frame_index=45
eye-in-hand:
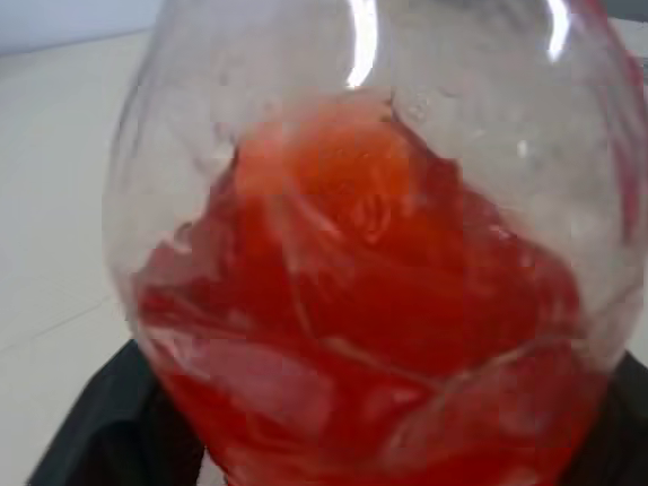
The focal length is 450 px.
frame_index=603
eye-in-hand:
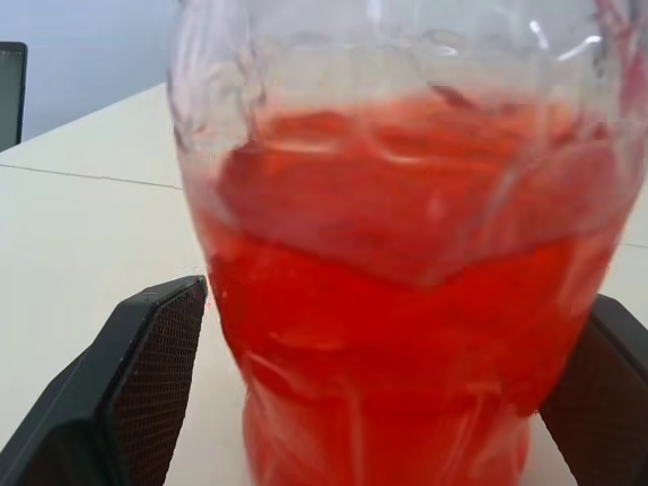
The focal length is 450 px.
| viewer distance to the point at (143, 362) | 6.5 centimeters |
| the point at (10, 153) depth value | 33.8 centimeters |
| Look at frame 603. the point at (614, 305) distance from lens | 7.5 centimeters |
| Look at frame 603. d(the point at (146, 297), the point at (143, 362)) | 1.5 centimeters |
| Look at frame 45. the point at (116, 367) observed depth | 6.8 centimeters |
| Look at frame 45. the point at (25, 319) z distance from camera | 16.6 centimeters |
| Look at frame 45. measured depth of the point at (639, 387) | 7.0 centimeters |
